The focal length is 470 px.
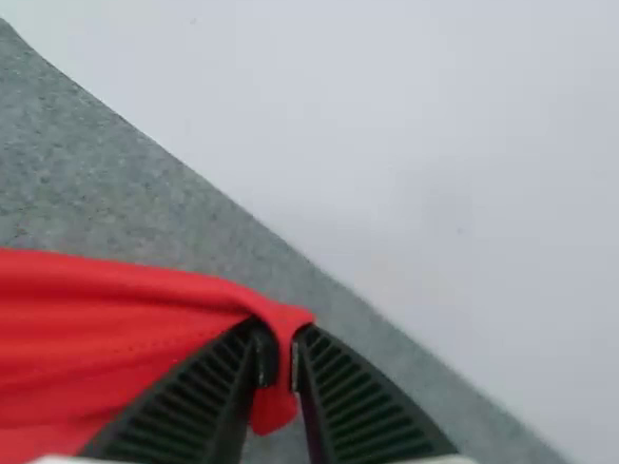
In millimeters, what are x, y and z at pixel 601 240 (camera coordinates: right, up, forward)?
(225, -7, 367)

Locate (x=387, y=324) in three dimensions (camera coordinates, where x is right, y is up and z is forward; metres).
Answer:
(0.075, -0.089, 0.458)

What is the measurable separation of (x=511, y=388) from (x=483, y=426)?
0.151ft

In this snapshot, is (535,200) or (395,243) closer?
(535,200)

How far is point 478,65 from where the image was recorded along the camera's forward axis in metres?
0.331

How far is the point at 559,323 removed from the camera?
40.9 cm

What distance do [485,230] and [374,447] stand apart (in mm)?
337

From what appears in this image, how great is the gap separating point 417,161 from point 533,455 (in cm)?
30.7

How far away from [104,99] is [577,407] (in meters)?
0.523

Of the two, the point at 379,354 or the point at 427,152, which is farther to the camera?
the point at 379,354

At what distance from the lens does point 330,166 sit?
0.407 m

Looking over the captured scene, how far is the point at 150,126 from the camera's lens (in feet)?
1.452

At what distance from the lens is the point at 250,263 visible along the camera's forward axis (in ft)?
1.366

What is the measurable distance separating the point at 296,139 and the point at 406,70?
0.107 m

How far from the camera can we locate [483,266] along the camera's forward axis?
1.334 feet

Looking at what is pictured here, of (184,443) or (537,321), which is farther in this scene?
(537,321)

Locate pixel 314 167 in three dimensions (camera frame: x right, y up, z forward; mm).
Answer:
(5, 56, 413)

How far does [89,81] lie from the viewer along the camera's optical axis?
0.437m

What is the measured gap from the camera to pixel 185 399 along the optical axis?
0.094 m

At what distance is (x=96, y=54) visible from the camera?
42.1cm

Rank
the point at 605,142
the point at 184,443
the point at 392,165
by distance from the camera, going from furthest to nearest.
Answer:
the point at 392,165 > the point at 605,142 > the point at 184,443

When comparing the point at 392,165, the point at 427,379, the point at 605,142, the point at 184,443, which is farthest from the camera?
the point at 427,379

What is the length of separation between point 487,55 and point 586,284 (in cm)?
20.3
